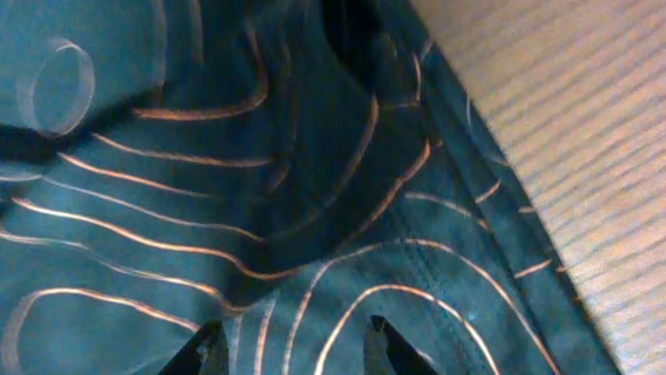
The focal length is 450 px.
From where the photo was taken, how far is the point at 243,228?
11.2 centimetres

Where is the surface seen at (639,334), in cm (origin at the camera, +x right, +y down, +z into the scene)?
(7.8, 3.8, 12.0)

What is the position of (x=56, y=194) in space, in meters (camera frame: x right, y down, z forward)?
(-0.073, 0.002, 0.112)

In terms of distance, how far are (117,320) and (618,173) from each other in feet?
0.442

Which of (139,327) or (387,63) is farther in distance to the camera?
(139,327)

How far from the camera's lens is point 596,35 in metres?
0.101

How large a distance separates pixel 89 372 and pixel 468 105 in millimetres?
130

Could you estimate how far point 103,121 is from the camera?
4.18 inches

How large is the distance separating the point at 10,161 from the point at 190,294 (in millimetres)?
59

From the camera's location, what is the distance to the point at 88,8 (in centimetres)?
9.7

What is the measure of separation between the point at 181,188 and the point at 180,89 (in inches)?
0.96

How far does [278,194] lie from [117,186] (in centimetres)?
4.2

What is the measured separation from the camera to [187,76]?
0.103 meters

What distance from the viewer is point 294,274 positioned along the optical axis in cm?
11.6

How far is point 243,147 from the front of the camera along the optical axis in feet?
0.350

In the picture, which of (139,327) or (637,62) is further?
(139,327)

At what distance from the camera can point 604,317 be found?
0.391 feet

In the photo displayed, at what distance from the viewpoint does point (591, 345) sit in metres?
0.121

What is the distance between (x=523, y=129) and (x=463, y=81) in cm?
1.8

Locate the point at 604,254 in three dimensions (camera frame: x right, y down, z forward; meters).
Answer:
(0.066, 0.016, 0.114)
